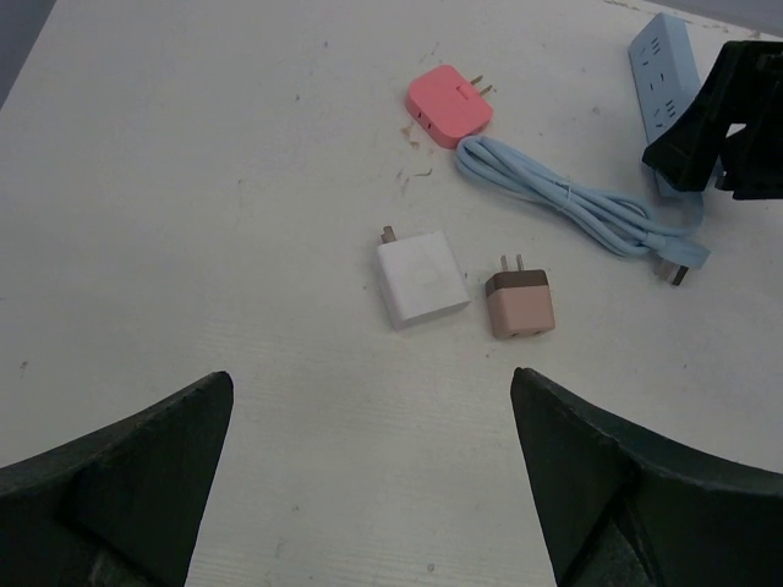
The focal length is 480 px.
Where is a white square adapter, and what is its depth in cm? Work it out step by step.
Pixel: (420, 280)
Opposite edges: (406, 238), (433, 319)
Size in pixels = sqrt((433 - 406)^2 + (319 - 238)^2) = 85 px
True size ≈ 5.8 cm
Depth = focal length * true size / size in pixels = 480 * 5.8 / 85 = 32.8 cm
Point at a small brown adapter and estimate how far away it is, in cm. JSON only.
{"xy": [519, 303], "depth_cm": 33.4}
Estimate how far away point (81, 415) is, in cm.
29.1
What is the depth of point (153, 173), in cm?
34.8
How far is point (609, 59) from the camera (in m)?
0.460
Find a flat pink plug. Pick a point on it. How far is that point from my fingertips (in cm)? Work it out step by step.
Where the fingertips would meet: pixel (372, 376), depth ≈ 14.8 cm
Flat pink plug: pixel (449, 103), depth ≈ 39.4 cm
Forward = object depth - fingertip depth = 39.4 - 14.8 = 24.6 cm
Right of the fingertips ≈ 5.0 cm
Down from the fingertips ≈ -18.5 cm
Straight-line distance = sqrt(forward^2 + right^2 + down^2) = sqrt(24.6^2 + 5.0^2 + (-18.5)^2) = 31.2 cm
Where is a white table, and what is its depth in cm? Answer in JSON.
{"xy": [184, 184], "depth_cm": 34.9}
